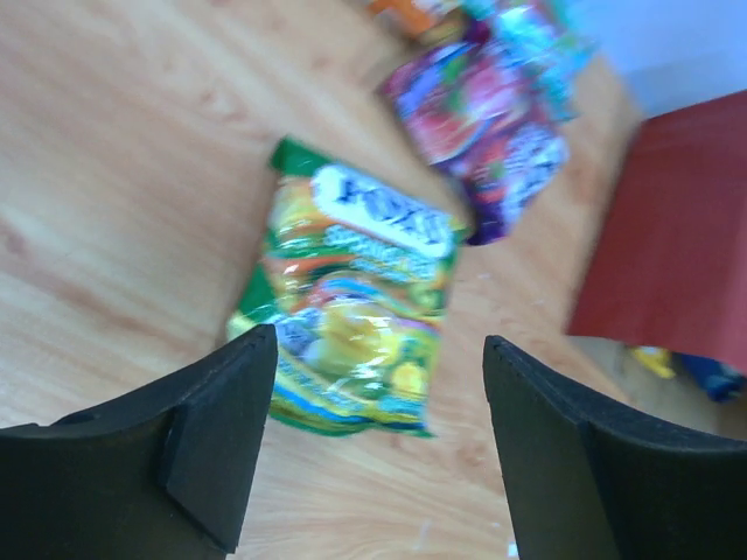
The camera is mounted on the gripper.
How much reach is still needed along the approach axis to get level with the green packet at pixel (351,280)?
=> Counting only the direction the gripper points, the green packet at pixel (351,280) is ahead of the jaw tips by 7.9 cm.
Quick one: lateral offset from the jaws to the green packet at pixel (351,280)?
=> The lateral move that lines the hand up with the green packet at pixel (351,280) is 1.7 cm left.
